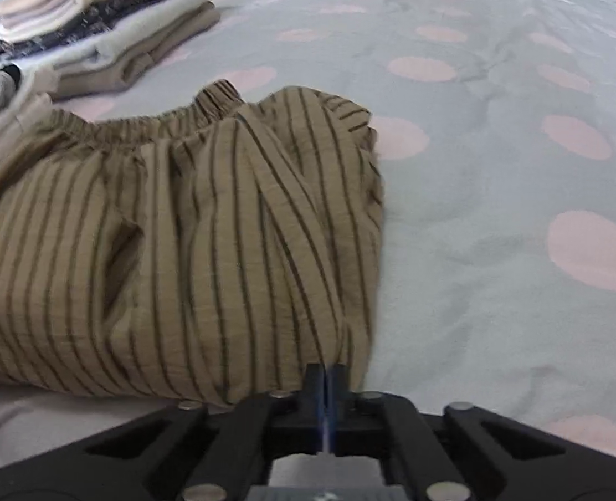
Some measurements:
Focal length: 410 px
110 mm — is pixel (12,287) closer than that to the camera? no
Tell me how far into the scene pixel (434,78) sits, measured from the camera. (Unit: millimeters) Pixel (434,78) appears at a camera distance of 376 mm.
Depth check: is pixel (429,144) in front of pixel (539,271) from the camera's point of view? no
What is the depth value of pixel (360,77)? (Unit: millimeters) Looking through the camera, pixel (360,77) is about 381 mm away.
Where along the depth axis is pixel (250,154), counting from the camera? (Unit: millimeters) From where the picture was taken, pixel (250,154) is about 203 mm away.
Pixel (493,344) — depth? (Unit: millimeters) In camera coordinates, pixel (493,344) has a depth of 182 mm.
